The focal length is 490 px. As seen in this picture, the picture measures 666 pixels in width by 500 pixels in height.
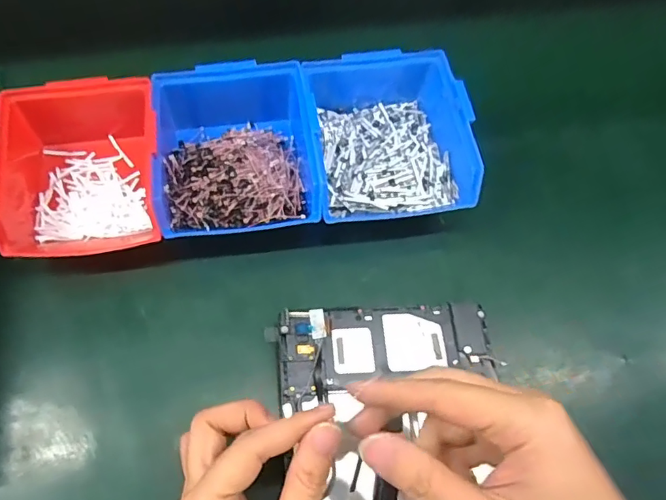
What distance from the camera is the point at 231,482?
0.765 ft

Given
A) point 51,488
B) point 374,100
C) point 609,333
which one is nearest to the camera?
point 51,488

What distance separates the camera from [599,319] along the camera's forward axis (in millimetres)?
415

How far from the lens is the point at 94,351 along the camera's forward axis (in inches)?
13.86

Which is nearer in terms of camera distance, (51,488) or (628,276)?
(51,488)

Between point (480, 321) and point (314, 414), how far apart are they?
168 mm

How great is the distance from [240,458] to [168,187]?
0.708ft

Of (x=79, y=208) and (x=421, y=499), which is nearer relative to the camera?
(x=421, y=499)

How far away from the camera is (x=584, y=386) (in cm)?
38.8

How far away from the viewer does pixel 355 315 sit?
36.0cm

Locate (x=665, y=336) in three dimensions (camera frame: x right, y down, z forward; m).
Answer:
(0.254, 0.068, 0.413)

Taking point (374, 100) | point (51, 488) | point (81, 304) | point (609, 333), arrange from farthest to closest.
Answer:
point (374, 100), point (609, 333), point (81, 304), point (51, 488)

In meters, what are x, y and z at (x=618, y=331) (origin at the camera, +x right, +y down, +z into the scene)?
(0.220, 0.065, 0.411)

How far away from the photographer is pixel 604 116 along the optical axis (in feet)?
1.65

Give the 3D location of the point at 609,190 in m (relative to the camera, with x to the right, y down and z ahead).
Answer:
(0.242, -0.051, 0.475)

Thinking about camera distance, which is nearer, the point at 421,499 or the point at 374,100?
the point at 421,499

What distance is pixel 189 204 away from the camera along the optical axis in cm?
36.8

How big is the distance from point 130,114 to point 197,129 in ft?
0.20

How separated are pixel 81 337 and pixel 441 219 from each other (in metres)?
0.31

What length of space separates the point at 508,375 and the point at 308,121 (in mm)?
243

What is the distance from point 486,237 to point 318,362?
0.18m

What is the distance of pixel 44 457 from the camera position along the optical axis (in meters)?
0.31

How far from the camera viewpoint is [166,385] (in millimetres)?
349
